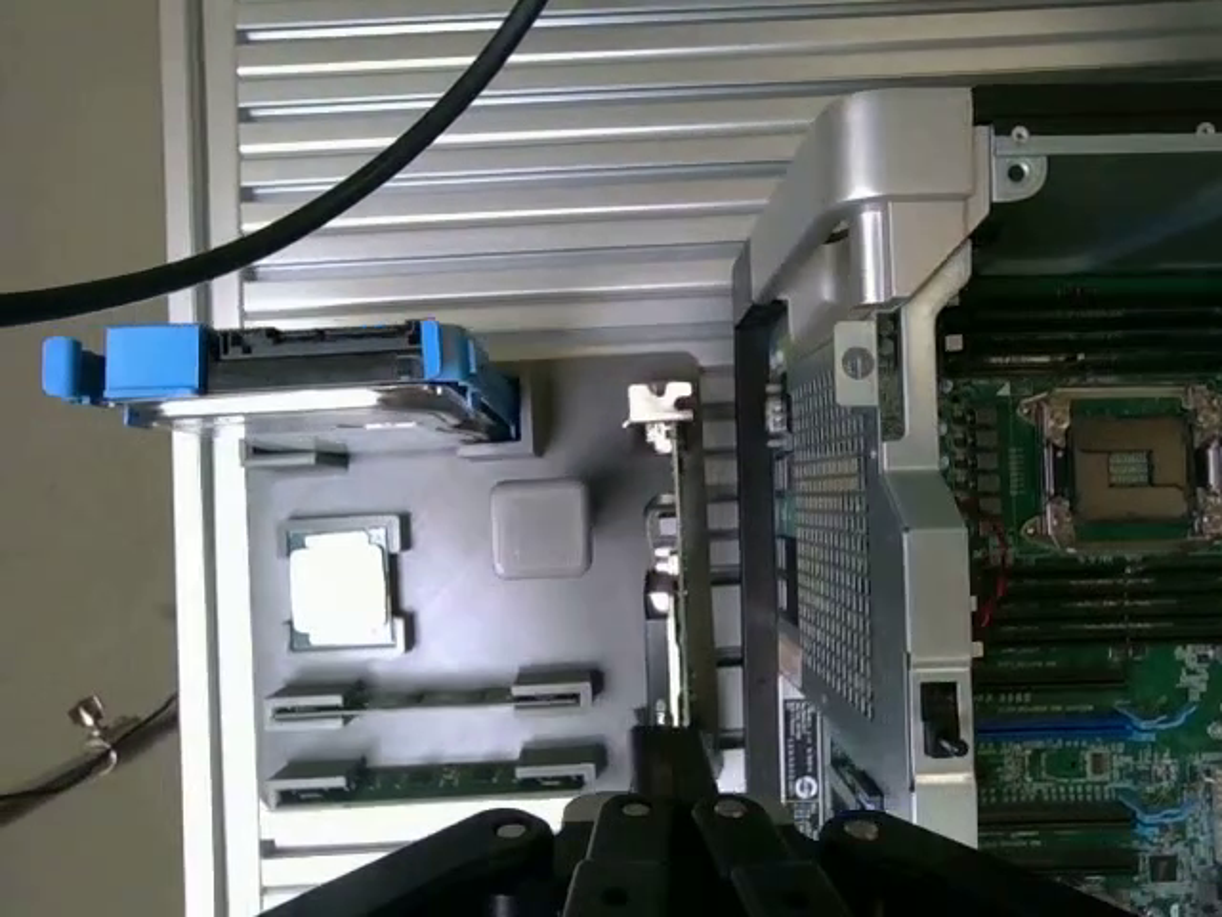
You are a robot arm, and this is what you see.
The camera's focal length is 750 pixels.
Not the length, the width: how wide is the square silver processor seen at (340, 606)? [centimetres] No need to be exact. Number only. 5
